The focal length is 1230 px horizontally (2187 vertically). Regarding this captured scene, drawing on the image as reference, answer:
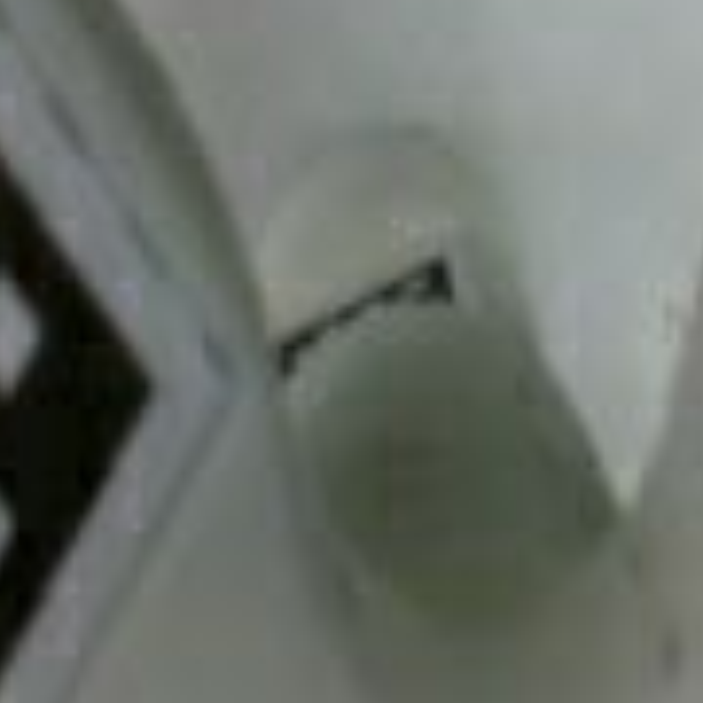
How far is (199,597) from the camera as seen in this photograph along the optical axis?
0.198 feet

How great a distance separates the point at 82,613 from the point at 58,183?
0.47 inches

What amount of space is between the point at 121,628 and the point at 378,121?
11.3 cm

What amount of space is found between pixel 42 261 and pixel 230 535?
0.037 feet

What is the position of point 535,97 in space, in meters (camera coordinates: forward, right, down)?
(0.170, 0.025, -0.020)

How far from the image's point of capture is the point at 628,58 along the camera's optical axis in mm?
169

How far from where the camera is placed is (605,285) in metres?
0.17

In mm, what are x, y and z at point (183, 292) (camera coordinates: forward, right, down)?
(58, -8, -2)

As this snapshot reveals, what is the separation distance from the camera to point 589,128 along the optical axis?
6.72 inches

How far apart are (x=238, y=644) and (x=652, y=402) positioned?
126mm

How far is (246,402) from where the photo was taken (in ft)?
0.19

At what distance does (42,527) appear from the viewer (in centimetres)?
5.9

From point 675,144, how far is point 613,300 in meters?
0.01

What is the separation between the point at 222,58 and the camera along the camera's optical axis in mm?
168

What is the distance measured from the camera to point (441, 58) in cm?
16.9

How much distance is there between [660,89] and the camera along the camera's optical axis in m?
0.17

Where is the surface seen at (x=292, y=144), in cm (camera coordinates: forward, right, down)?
(17.0, -0.8, -1.6)
